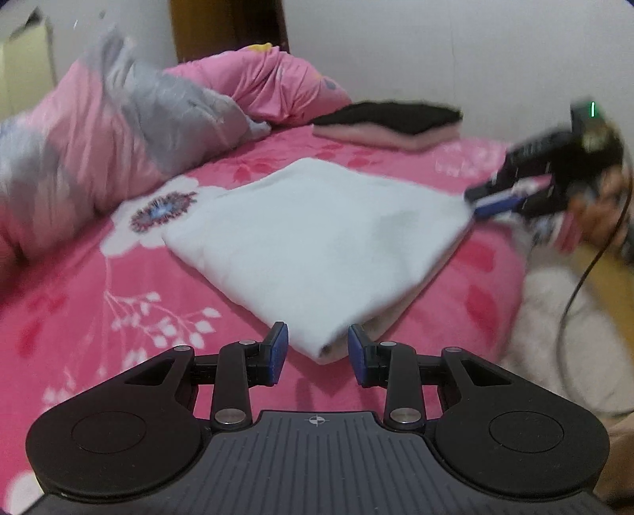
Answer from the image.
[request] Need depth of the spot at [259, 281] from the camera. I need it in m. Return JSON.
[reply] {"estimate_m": 0.21}
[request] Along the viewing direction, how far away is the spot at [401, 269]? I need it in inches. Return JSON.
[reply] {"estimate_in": 9}
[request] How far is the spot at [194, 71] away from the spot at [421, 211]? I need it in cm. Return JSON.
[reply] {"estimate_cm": 67}
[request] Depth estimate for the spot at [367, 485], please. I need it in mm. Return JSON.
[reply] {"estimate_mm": 42}
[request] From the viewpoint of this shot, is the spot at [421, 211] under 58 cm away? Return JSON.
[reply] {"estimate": true}
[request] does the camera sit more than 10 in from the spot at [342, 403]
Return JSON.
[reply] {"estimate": false}
